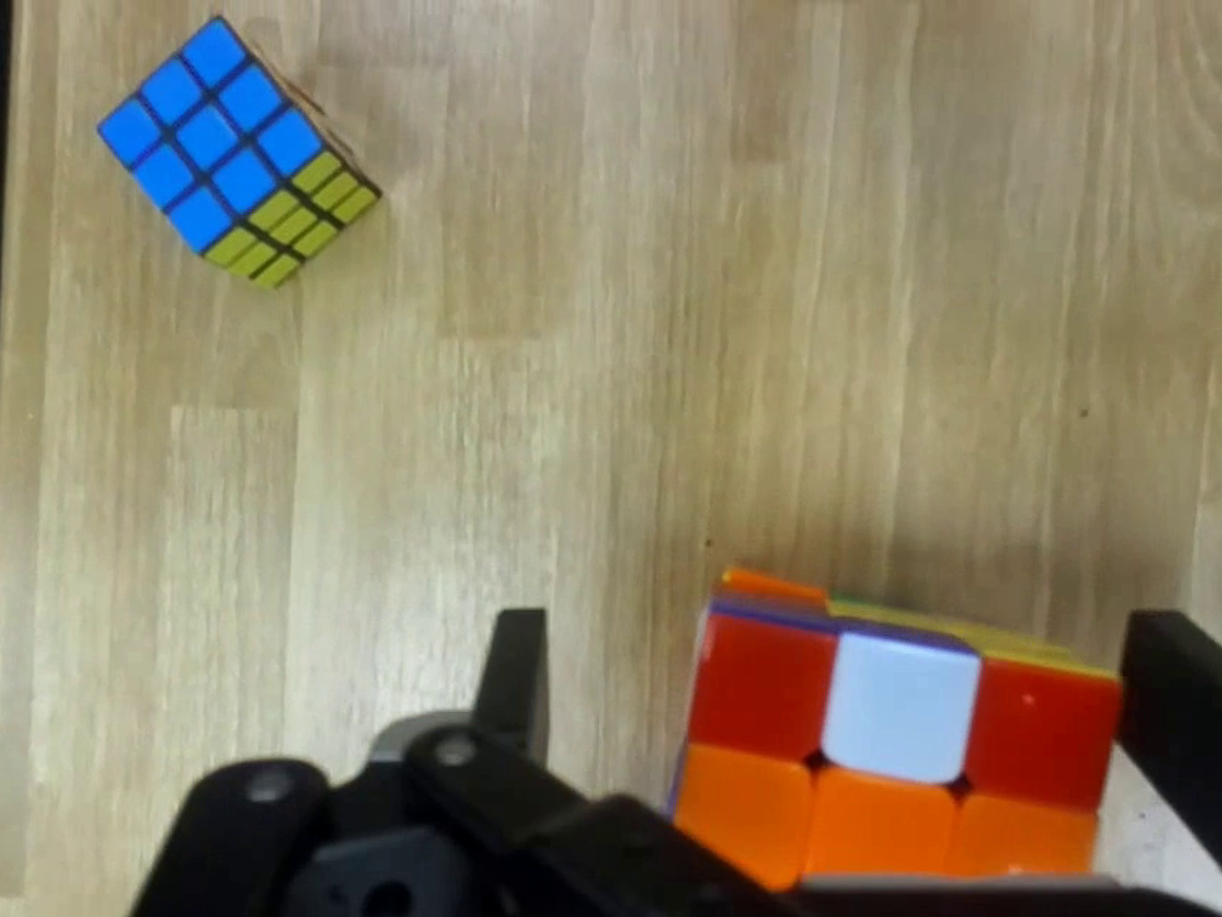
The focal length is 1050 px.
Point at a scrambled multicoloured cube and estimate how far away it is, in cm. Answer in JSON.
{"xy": [231, 152], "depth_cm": 16.7}
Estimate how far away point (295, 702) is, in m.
0.199
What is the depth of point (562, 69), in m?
0.189
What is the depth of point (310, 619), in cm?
19.8
